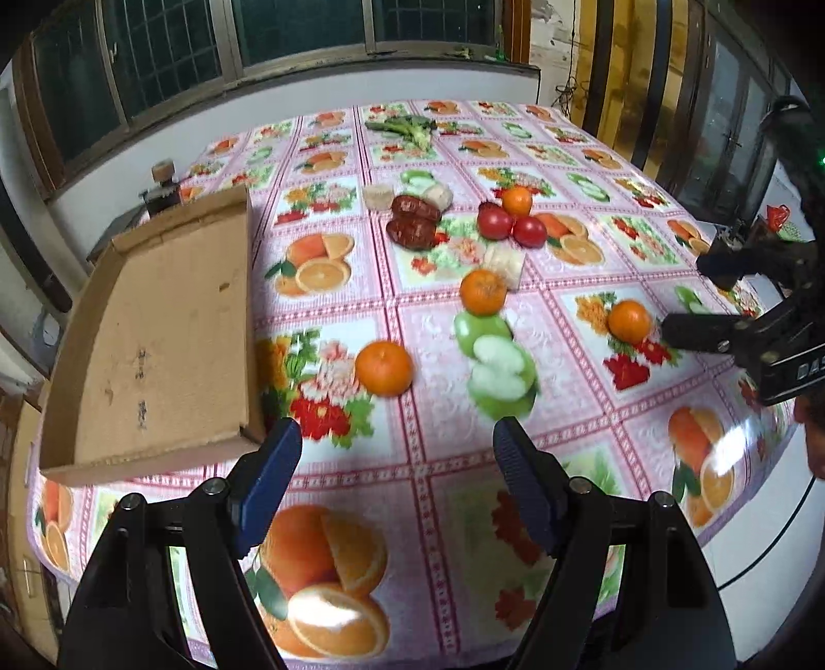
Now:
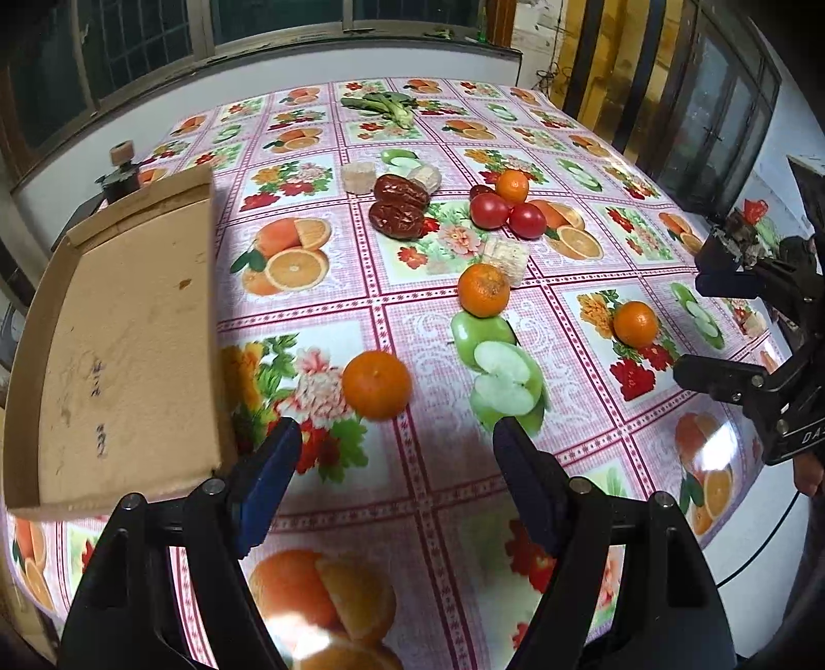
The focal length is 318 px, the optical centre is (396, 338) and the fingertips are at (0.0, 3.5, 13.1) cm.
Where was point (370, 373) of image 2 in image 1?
[379, 356]
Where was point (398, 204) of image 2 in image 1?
[411, 220]
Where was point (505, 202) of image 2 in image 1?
[508, 216]
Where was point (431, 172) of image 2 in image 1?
[442, 191]
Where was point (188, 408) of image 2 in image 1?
[222, 389]
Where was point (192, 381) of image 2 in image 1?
[226, 368]
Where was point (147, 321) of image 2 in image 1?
[188, 318]
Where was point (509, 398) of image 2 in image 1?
[503, 385]
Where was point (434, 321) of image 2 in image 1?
[439, 319]
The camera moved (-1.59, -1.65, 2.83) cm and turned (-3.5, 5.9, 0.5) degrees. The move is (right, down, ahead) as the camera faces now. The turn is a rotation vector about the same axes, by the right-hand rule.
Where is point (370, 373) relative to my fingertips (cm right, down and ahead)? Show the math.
In image 1: (379, 356)
Lens distortion: small
Corrected for the turn = (379, 356) rotated by (3.5, -5.9, -0.5) degrees = (346, 337)
Parallax in y = 337 - 373 = -36 px
Pixels from centre = 337 - 338 = -1 px
Depth = (focal length × move down - pixels from centre × move ahead) / parallax = (318 × (-1.65) - (-1) × 2.83) / (-36) = (-524.7 - (-2.83)) / (-36) = -521.87 / (-36) = 14.5 cm
Right of the camera = (x - centre x) × depth / focal length = (370 - 396) × 14.5 / 318 = -1.2 cm
Down from the camera = (y - centre y) × depth / focal length = (373 - 338) × 14.5 / 318 = 1.6 cm
Offset = (right, down, depth) - fingertips = (-1.2, 1.6, 14.5) - (0.0, 3.5, 13.1) = (-1.2, -1.9, 1.4) cm
Would closing now pinch that exact spot? no
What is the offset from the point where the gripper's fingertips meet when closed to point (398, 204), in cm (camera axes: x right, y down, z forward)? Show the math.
In image 1: (411, 220)
Lens distortion: small
Corrected for the turn = (411, 220) rotated by (3.5, -5.9, -0.5) degrees = (377, 197)
Parallax in x = 377 - 398 = -21 px
Pixels from centre = 377 - 396 = -19 px
Depth = (focal length × move right - pixels from centre × move ahead) / parallax = (318 × (-1.59) - (-19) × 2.83) / (-21) = (-505.62 - (-53.77)) / (-21) = -451.85 / (-21) = 21.5 cm
Right of the camera ≈ 0.1 cm
Down from the camera ≈ -9.6 cm
Offset = (right, down, depth) - fingertips = (0.1, -9.6, 21.5) - (0.0, 3.5, 13.1) = (0.1, -13.1, 8.4) cm
Would closing now pinch that exact spot? no
